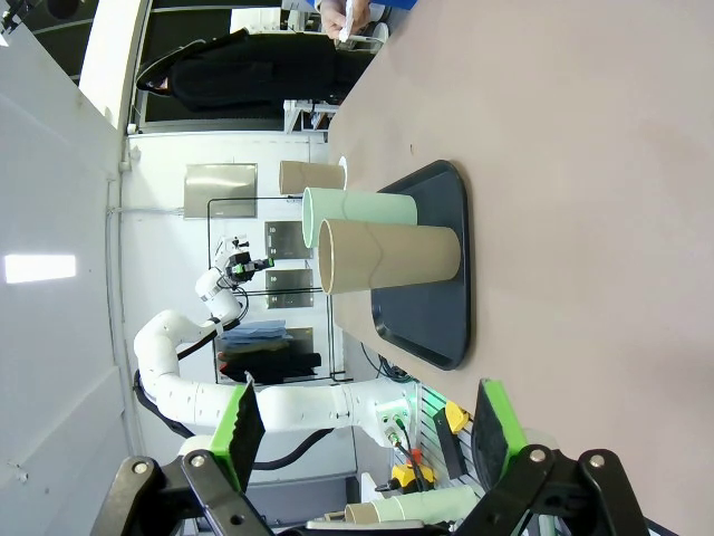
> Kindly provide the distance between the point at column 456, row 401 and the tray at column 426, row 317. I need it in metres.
~0.127 metres
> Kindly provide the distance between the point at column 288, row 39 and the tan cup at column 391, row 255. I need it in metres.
~2.210 metres
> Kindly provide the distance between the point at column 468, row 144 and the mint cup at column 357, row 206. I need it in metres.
~0.175 metres
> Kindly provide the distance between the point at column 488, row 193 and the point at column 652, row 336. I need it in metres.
~0.238 metres
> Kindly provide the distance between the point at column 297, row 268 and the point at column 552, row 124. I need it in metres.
~4.078 metres
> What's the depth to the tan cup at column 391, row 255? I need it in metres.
~0.437 metres
